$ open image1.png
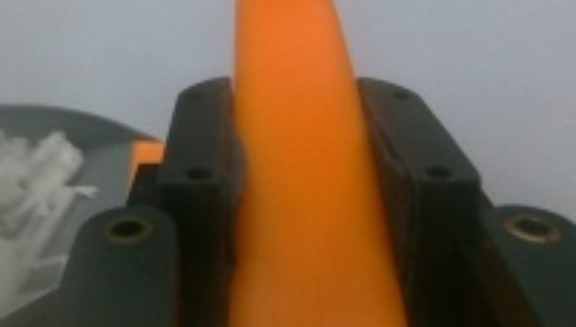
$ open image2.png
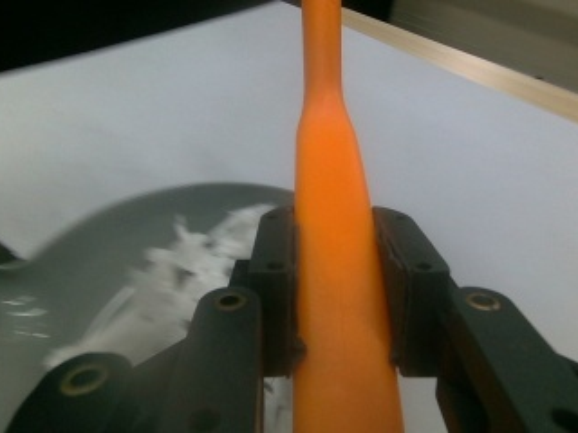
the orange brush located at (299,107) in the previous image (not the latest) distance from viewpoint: 10.3 cm.
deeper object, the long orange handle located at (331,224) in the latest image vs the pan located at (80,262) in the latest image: The pan.
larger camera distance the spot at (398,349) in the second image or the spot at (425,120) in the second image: The spot at (425,120) in the second image.
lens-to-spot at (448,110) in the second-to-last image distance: 22.9 cm.
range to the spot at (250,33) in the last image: 44.2 cm.
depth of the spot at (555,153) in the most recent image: 27.9 cm.
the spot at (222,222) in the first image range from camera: 8.0 cm.
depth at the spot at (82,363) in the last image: 6.0 cm.
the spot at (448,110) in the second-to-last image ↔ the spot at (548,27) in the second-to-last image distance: 6.6 cm.
